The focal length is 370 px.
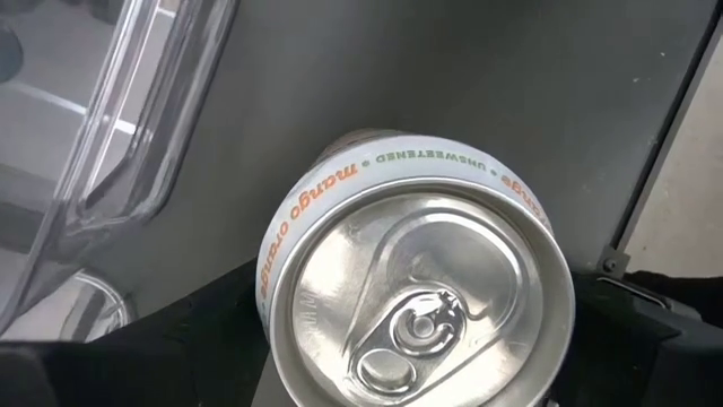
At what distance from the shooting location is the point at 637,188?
0.710ft

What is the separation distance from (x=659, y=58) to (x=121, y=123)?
285 millimetres

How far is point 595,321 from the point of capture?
7.2 centimetres

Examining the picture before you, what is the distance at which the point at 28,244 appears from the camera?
163 millimetres

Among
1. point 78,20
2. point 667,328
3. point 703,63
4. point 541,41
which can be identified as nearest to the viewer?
point 667,328

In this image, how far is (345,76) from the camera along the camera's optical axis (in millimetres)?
178

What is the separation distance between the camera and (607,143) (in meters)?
0.209

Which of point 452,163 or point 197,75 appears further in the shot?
point 197,75

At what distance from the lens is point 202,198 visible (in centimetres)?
17.5

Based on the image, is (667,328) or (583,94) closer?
(667,328)

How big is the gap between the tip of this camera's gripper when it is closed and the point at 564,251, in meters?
0.148

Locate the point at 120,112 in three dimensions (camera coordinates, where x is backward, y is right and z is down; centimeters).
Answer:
(-16.3, -11.0, -4.3)

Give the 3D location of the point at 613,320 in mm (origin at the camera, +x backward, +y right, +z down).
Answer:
(-67, 46, 21)

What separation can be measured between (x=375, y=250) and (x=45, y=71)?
17.7 centimetres

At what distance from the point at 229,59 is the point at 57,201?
0.101m

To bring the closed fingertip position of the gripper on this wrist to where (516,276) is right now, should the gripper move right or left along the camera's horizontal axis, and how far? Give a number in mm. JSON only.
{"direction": "right", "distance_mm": 20}

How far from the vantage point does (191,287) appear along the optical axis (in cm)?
17.9

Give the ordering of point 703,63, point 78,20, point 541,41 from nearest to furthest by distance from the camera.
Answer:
1. point 78,20
2. point 541,41
3. point 703,63

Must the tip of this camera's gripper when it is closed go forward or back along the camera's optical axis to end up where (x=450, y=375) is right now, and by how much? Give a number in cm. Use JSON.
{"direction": "back", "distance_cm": 3.5}

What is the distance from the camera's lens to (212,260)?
0.179 meters

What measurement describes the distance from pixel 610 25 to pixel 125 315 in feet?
0.965

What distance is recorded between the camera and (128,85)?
0.531ft

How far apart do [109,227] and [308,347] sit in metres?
0.145

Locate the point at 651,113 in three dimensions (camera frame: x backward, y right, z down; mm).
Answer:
(-211, 167, -55)

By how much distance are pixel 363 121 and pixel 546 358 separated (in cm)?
13.7

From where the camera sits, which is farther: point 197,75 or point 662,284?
point 662,284

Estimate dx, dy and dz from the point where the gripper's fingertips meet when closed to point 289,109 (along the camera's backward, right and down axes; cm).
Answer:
(-6.6, -4.6, -6.6)
